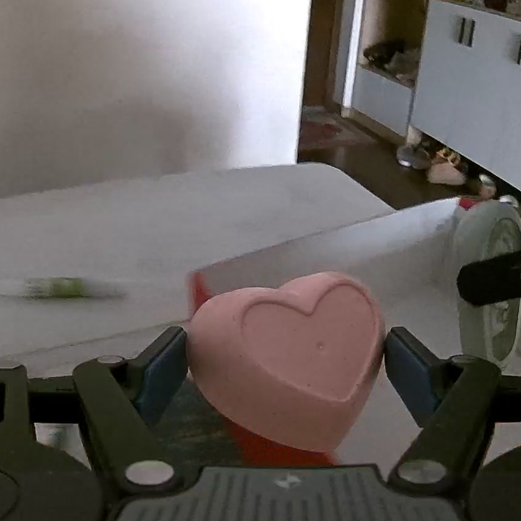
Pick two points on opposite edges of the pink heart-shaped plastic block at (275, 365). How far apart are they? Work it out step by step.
True span ≈ 4.9 cm
Edge pixels: (250, 430), (312, 274)
Apparent span = sqrt((312 - 250)^2 + (430 - 274)^2) = 168 px
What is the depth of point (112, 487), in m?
0.056
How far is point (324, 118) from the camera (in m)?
3.090
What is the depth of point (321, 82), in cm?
315.1
